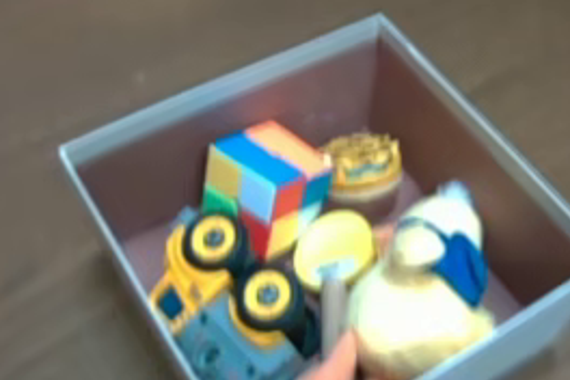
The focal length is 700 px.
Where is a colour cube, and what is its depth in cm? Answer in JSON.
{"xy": [270, 173], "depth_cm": 36.8}
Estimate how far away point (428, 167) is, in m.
0.426
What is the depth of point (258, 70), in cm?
36.8
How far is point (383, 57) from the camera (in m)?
0.404
